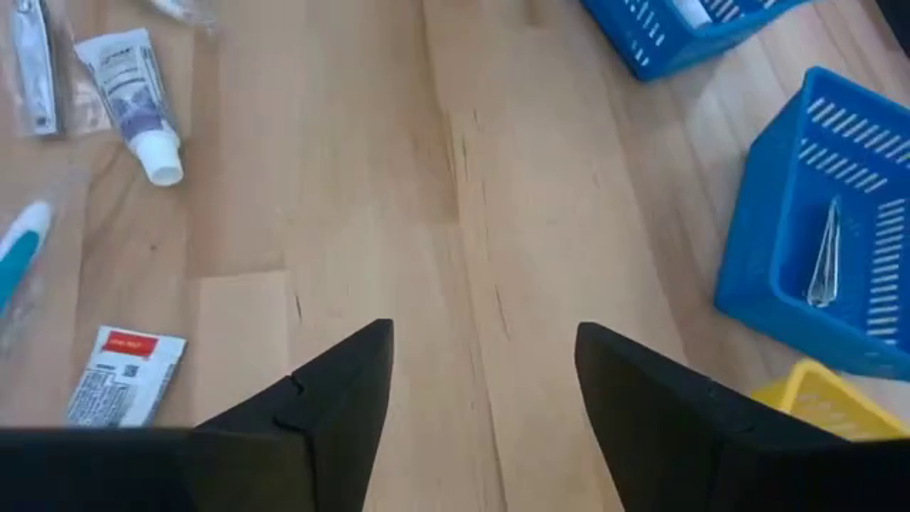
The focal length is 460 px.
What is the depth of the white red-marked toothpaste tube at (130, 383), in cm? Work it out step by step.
Actual span: about 3.4 cm
Endpoints: (87, 366), (161, 396)
Span in pixels = sqrt((161 - 87)^2 + (396 - 366)^2) = 80 px
Distance from the camera = focal length * actual span / span in pixels = 460 * 3.4 / 80 = 19.6 cm
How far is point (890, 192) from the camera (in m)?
0.291
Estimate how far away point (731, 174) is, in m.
0.297
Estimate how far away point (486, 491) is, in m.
0.212
